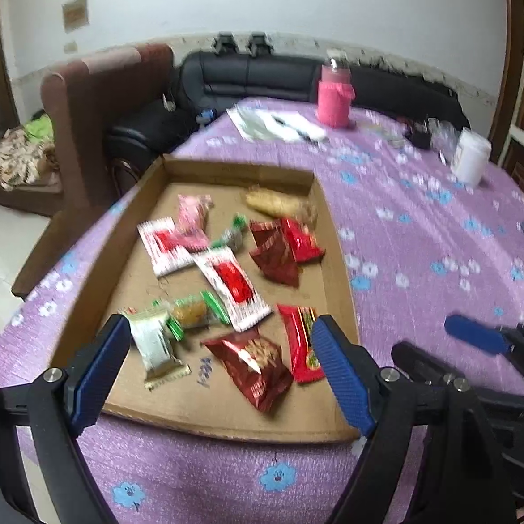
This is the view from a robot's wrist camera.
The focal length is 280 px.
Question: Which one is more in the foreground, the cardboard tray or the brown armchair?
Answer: the cardboard tray

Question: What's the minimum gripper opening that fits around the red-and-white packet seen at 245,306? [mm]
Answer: around 28 millimetres

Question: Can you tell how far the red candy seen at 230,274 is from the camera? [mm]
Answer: around 224 millimetres

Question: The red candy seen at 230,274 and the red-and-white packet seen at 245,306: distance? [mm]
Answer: around 29 millimetres

